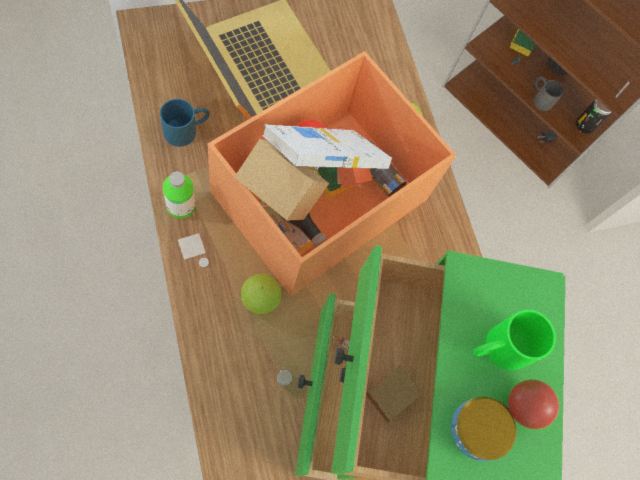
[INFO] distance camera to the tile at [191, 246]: 4.7 feet
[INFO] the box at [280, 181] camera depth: 4.1 feet
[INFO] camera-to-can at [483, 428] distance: 3.0 feet
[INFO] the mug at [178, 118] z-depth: 5.1 feet
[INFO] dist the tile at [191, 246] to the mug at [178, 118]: 1.0 feet
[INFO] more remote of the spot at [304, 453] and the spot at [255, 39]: The spot at [255, 39]
